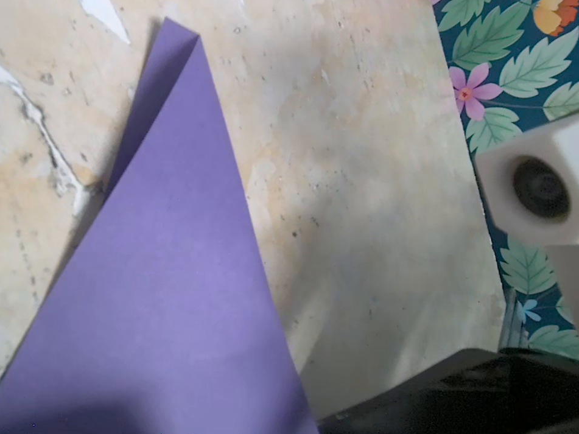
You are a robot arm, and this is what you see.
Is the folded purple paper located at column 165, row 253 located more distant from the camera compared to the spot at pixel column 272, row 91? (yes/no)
No.
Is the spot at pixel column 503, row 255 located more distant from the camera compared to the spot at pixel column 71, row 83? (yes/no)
Yes.
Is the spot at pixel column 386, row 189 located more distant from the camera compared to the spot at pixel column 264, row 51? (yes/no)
Yes.
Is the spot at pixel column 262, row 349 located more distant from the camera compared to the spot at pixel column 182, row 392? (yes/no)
Yes.
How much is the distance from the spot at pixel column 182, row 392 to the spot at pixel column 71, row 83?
Approximately 8.2 cm.
